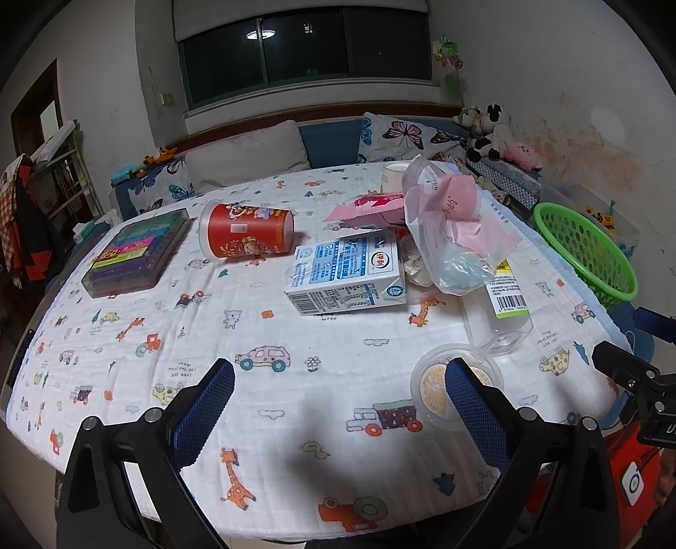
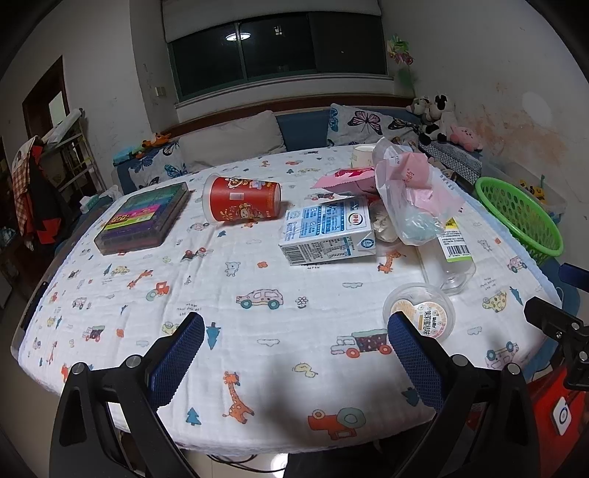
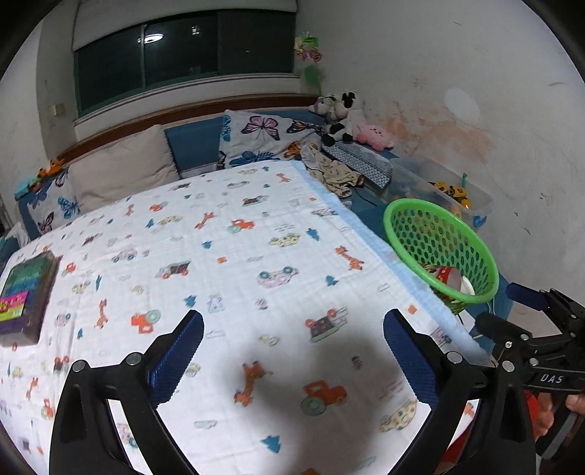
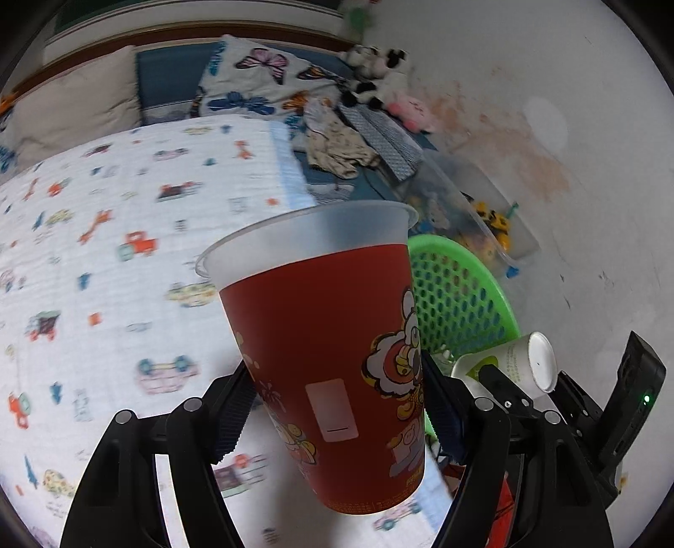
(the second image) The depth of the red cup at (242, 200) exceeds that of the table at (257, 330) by 4.7 in.
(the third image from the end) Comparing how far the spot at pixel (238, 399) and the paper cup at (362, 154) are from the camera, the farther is the paper cup at (362, 154).
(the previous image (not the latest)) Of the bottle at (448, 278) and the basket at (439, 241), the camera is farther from the basket.
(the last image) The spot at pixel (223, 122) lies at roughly 13.4 in from the camera.
